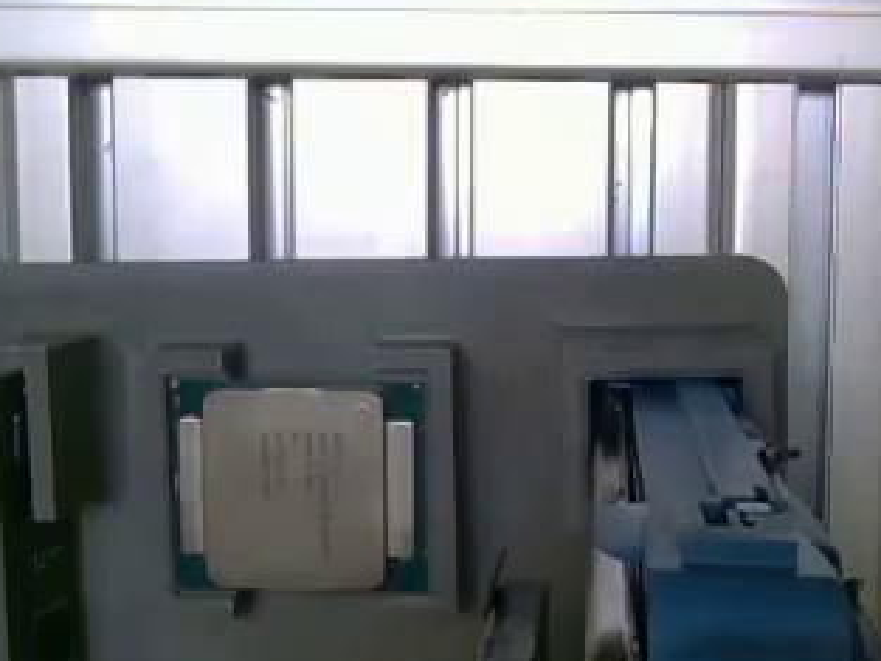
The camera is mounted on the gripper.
Prompt: Can I get the width of the small square CPU chip at (291, 488)?
Response: 3.8 cm.

Prompt: Measure how far the blue-framed disk at (741, 656) and the small square CPU chip at (291, 488) are from each other.
Response: 14.6 cm.

Prompt: When you look at this photo, can you tell me which of the two, the small square CPU chip at (291, 488) or the blue-framed disk at (741, 656), is positioned farther away from the camera that took it?
Response: The small square CPU chip.

